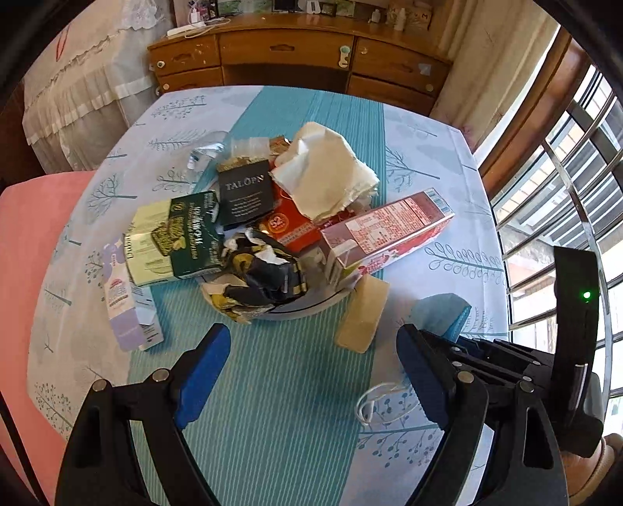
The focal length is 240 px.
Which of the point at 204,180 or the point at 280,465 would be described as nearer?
the point at 280,465

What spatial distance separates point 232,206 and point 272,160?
0.071 meters

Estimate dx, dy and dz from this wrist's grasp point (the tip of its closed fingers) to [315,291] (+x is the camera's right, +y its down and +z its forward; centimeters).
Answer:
(0.5, -0.9, 8.8)

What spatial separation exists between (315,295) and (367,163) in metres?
0.189

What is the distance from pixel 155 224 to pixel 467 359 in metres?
0.270

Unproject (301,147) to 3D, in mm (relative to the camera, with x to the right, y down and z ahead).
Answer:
(-8, -101, 191)

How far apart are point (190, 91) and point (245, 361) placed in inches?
20.32

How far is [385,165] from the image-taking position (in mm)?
291

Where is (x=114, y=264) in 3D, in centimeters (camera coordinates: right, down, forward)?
(-19.1, 0.1, 17.6)

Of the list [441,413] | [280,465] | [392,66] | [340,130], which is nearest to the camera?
[441,413]

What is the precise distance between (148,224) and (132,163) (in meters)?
0.195

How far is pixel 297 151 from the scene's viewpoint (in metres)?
0.192

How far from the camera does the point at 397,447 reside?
0.164 metres

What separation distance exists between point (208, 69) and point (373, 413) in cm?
111.1

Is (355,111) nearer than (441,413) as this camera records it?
No

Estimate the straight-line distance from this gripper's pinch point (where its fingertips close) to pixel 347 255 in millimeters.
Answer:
67

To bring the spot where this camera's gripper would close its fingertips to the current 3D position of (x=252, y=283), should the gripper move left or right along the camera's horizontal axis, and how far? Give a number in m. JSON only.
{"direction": "left", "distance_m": 0.040}

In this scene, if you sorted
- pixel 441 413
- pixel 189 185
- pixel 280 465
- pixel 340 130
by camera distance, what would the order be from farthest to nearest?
pixel 340 130 → pixel 189 185 → pixel 280 465 → pixel 441 413

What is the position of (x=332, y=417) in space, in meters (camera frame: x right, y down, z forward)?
(0.018, 0.132, 0.175)

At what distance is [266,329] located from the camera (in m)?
0.202

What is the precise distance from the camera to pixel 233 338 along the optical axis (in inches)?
7.73

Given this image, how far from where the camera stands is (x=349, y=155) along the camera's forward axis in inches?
6.97

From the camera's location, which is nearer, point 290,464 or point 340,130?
point 290,464

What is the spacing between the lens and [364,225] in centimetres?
18.9

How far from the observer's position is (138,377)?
6.68 inches

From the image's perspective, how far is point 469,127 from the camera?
1.560 ft

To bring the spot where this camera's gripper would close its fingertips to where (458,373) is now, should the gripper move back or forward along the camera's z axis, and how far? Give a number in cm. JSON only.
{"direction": "back", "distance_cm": 5.8}
